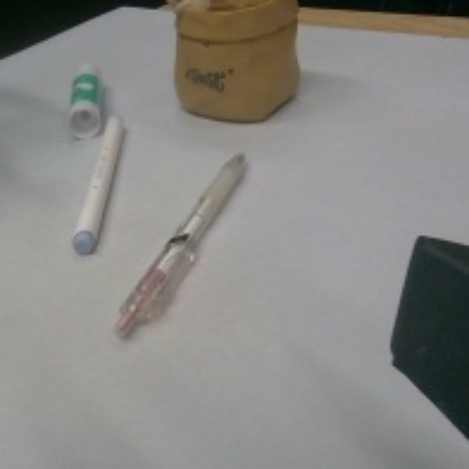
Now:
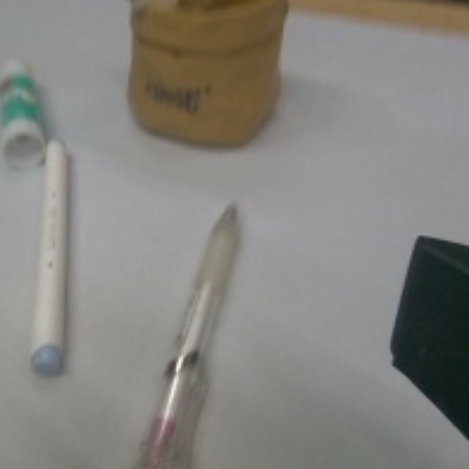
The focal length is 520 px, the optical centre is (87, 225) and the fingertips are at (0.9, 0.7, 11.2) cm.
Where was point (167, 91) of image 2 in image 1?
[201, 75]
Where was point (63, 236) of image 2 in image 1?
[109, 174]
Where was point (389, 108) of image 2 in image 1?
[394, 92]
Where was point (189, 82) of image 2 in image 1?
[217, 66]
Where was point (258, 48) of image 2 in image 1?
[271, 36]
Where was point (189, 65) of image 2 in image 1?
[216, 52]
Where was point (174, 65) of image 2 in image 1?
[206, 53]
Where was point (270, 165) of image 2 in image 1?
[286, 136]
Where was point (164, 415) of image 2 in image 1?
[157, 268]
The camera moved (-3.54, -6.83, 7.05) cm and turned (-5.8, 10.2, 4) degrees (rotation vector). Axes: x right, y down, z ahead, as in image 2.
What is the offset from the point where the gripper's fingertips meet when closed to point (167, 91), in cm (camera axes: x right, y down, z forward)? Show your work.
Same point in image 1: (201, 75)
Lens distortion: small
With the camera's turn undone = (201, 75) rotated by (5.8, -10.2, -4) degrees = (96, 15)
Disparity in y = 15 - 91 = -76 px
Pixels from centre = 15 - 225 = -210 px
Depth = (focal length * move down - pixels from centre * move ahead) / disparity = (520 * (-6.83) - (-210) * 7.05) / (-76) = (-3551.6 - (-1480.5)) / (-76) = -2071.1 / (-76) = 27.3 cm
Right of the camera = (x - centre x) * depth / focal length = (167 - 87) * 27.3 / 520 = 4.2 cm
Down from the camera = (y - centre y) * depth / focal length = (91 - 225) * 27.3 / 520 = -7.0 cm
From the fingertips = (right, down, depth) - fingertips = (4.2, -7.0, 27.3) - (0.9, 0.7, 11.2) = (3.3, -7.7, 16.1) cm
If I closed now, would that point be between the fingertips? no
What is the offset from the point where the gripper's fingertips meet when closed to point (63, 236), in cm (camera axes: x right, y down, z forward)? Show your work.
Same point in image 1: (109, 174)
Lens distortion: small
With the camera's turn undone = (109, 174) rotated by (5.8, -10.2, -4) degrees = (10, 121)
Disparity in y = 121 - 236 = -115 px
Pixels from centre = 121 - 225 = -104 px
Depth = (focal length * move down - pixels from centre * move ahead) / disparity = (520 * (-6.83) - (-104) * 7.05) / (-115) = (-3551.6 - (-733.2)) / (-115) = -2818.4 / (-115) = 24.5 cm
Right of the camera = (x - centre x) * depth / focal length = (63 - 87) * 24.5 / 520 = -1.1 cm
Down from the camera = (y - centre y) * depth / focal length = (236 - 225) * 24.5 / 520 = 0.5 cm
From the fingertips = (right, down, depth) - fingertips = (-1.1, 0.5, 24.5) - (0.9, 0.7, 11.2) = (-2.0, -0.2, 13.3) cm
If I closed now, would that point be between the fingertips? no
